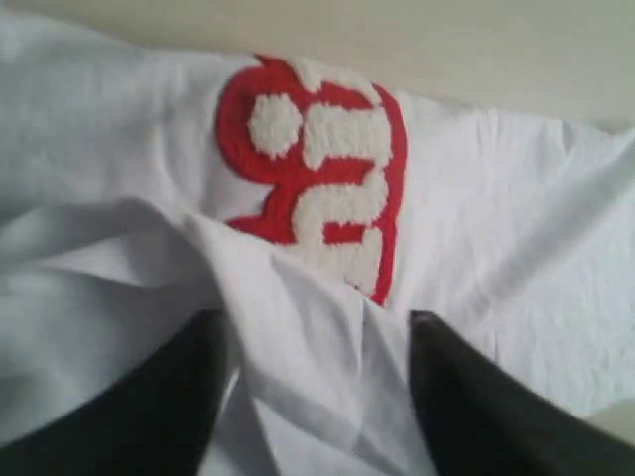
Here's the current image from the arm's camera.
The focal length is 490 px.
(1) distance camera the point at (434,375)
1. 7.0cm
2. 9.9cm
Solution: 2
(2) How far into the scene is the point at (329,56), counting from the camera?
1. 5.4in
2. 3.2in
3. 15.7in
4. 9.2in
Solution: 4
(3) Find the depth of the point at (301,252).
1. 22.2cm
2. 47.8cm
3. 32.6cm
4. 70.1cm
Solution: 1
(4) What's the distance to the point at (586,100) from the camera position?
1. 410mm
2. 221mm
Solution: 1
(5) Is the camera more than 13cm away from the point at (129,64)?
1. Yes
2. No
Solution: 1
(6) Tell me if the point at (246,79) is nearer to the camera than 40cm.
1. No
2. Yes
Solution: 2
